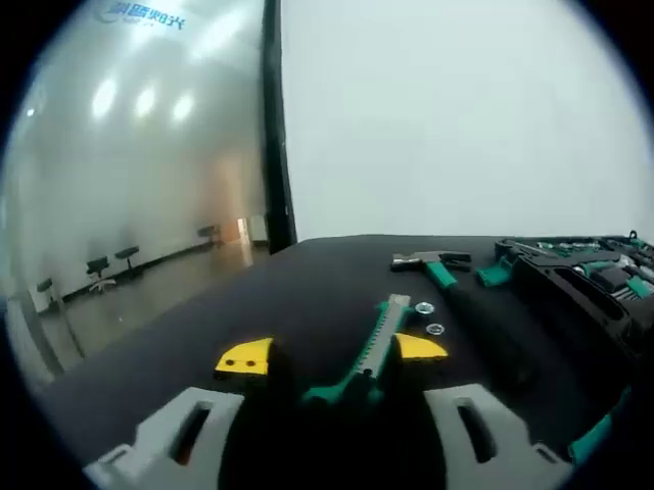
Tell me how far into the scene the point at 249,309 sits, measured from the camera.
The depth is 0.20 meters.
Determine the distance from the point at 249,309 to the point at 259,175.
approx 0.39 meters
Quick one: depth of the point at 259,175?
Around 0.50 meters.
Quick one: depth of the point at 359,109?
About 0.44 meters.
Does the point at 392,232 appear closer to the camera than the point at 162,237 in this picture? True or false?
False.
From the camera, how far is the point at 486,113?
0.34 meters from the camera.
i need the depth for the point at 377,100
Roughly 0.43 meters.
